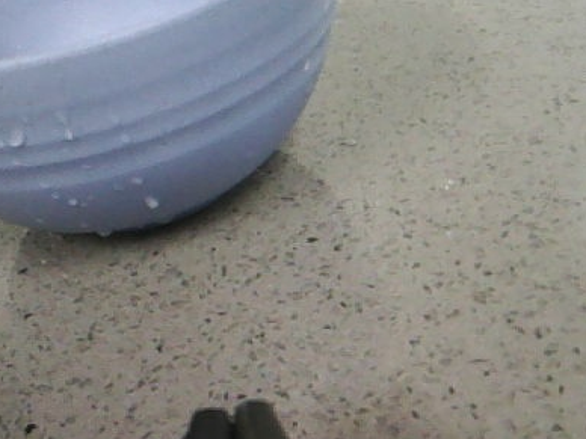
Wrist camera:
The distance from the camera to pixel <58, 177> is 6.8 inches.
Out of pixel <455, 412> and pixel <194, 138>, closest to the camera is pixel <455, 412>.
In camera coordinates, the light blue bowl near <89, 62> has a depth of 6.0 inches.
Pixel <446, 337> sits 6.7 inches from the camera.
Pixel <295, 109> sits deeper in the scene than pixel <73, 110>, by 1.7 inches.
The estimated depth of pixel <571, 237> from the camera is 7.6 inches.
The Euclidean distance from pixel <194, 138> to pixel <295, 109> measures 1.5 inches.
